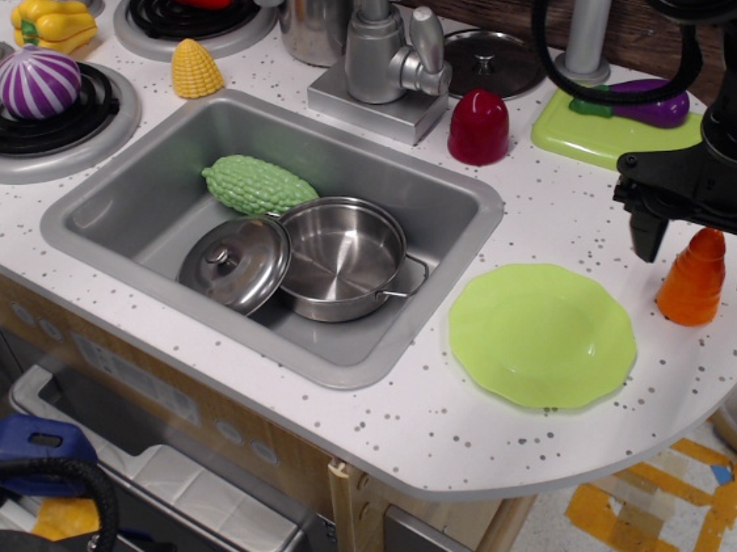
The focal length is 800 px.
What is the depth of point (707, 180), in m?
0.360
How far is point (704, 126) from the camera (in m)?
0.339
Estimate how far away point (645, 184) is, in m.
0.394
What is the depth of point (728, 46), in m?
0.319
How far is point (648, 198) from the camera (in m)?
0.393
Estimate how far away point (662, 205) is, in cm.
39.4
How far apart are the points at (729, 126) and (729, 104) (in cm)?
1.1
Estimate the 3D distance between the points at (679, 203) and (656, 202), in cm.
1.3
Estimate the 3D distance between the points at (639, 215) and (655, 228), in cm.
1.1
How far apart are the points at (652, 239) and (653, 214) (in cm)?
2.2
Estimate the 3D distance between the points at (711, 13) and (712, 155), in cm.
13.4
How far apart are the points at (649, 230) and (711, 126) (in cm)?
7.8
